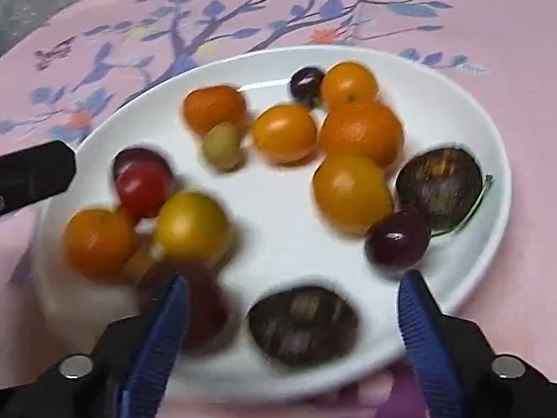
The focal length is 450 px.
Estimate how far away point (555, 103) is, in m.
0.269
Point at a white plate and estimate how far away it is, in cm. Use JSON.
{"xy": [290, 248], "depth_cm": 22.2}
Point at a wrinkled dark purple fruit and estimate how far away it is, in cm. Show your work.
Pixel: (394, 244)
Edges: (365, 240), (429, 240)
Size in the image = 429 - 365 = 64 px
Real size ~ 2.8 cm
Distance = focal length * real size / size in the image = 450 * 2.8 / 64 = 19.7 cm
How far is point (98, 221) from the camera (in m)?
0.207
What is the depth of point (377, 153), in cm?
22.7
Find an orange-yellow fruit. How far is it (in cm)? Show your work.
Pixel: (370, 130)
Edges: (323, 121), (403, 140)
Size in the image = sqrt((403 - 323)**2 + (140 - 121)**2) = 82 px
Real size ~ 4.5 cm
Distance = focal length * real size / size in the image = 450 * 4.5 / 82 = 24.7 cm
